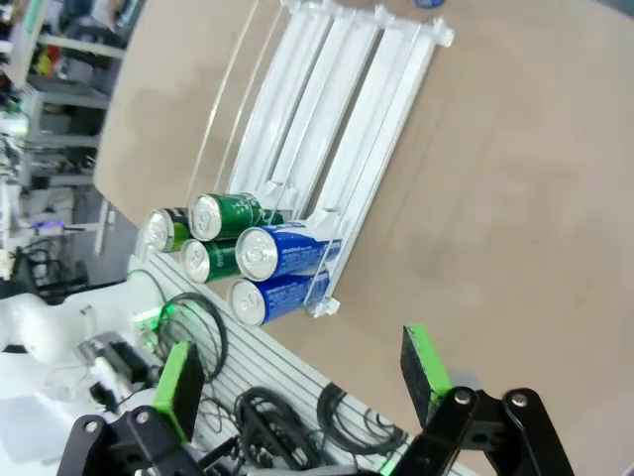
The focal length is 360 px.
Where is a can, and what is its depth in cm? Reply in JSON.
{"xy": [269, 252], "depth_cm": 33.3}
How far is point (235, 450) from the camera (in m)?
0.78
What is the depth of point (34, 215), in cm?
224.7
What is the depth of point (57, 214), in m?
2.44
